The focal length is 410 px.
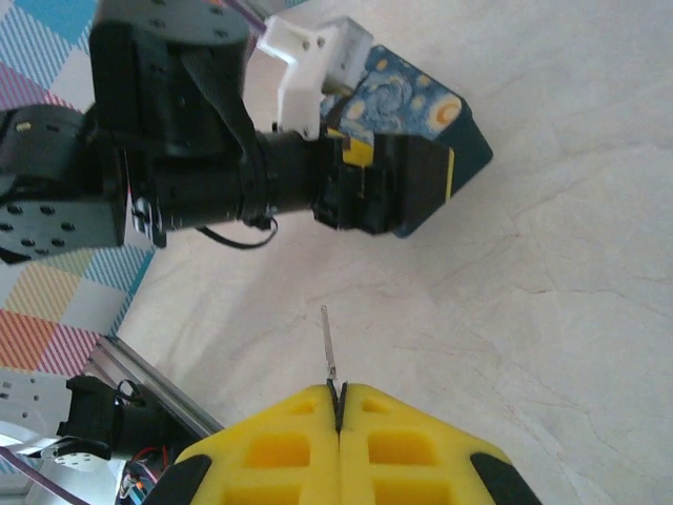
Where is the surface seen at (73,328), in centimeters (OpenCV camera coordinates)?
(-46.3, 13.4, 73.3)

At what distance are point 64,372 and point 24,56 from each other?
20.79 inches

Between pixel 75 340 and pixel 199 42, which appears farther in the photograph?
pixel 75 340

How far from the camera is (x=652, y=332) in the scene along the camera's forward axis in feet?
0.875

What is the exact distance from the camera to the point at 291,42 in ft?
0.899

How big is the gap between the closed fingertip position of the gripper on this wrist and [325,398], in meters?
0.011

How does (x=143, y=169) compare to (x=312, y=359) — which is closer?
(x=143, y=169)

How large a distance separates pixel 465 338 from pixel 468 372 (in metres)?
0.028

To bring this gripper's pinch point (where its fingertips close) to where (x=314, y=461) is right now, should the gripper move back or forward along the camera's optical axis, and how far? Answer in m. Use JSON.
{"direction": "back", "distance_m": 0.030}

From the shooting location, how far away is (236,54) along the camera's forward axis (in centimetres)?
18.8

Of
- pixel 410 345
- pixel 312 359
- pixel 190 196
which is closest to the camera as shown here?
pixel 190 196

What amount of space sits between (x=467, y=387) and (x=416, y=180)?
0.174 m

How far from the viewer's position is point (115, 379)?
668mm

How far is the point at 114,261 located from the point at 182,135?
0.658m

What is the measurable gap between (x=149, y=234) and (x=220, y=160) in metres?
0.063

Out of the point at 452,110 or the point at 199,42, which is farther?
the point at 452,110

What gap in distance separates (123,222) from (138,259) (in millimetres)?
631

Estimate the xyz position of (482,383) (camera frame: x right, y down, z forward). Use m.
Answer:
(0.117, 0.101, 0.320)

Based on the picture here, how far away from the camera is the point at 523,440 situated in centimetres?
28.8

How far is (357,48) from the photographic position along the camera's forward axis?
0.872 feet

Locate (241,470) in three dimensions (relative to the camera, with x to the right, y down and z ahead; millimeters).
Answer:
(-13, 32, 61)

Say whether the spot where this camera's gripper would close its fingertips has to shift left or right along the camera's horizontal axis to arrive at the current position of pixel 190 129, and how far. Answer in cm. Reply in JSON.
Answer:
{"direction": "left", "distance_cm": 7.0}

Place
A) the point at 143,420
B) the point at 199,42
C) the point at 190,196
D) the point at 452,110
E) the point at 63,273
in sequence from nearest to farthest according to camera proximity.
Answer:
the point at 199,42
the point at 190,196
the point at 452,110
the point at 143,420
the point at 63,273

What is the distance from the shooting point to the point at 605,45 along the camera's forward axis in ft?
1.195

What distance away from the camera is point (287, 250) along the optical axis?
0.526 m

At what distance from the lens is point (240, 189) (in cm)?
24.8

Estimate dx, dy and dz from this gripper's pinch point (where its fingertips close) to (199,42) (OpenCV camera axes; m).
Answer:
(-0.059, -0.127, 0.085)
